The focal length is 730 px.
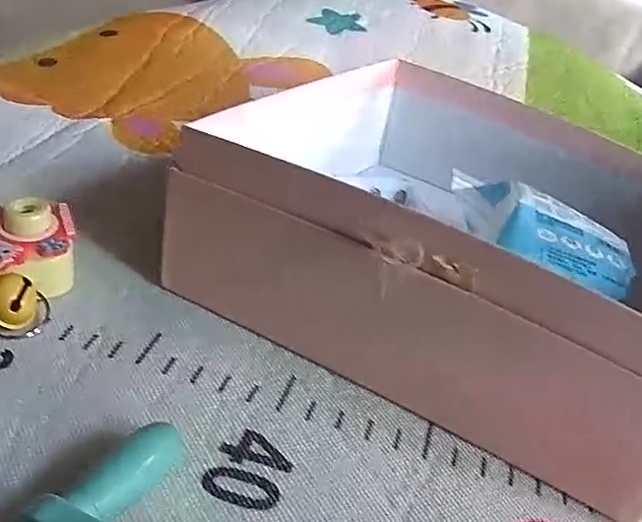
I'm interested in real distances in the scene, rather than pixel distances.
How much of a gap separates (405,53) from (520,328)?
14.96 inches

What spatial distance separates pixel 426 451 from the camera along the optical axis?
0.763ft

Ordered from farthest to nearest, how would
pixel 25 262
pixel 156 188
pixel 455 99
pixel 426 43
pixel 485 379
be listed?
pixel 426 43, pixel 455 99, pixel 156 188, pixel 25 262, pixel 485 379

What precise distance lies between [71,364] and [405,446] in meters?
0.115

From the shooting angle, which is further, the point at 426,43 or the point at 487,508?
the point at 426,43

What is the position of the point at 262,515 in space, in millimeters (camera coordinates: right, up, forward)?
(-15, -71, 196)

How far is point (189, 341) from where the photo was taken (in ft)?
0.848

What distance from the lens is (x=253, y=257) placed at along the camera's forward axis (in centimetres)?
25.7

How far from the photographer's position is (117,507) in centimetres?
17.9

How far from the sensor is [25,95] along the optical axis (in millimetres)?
452

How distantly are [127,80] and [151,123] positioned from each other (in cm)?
7.0

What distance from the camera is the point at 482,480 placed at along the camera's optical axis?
22.6 cm

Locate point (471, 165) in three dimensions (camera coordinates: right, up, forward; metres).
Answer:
(0.085, 0.055, 0.409)

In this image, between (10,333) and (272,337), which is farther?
(272,337)

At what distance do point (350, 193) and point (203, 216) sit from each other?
5.9 centimetres

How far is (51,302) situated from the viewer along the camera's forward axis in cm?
26.3

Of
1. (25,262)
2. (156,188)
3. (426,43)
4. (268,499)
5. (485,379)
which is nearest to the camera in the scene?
(268,499)

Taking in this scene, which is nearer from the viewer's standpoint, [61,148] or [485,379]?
[485,379]

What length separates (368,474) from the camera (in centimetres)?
21.9

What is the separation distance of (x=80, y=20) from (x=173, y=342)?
2.712ft

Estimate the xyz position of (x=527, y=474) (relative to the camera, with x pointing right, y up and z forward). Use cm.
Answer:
(7.1, -6.8, 23.2)

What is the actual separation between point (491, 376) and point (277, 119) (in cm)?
15.2

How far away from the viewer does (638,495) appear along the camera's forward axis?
8.32 inches
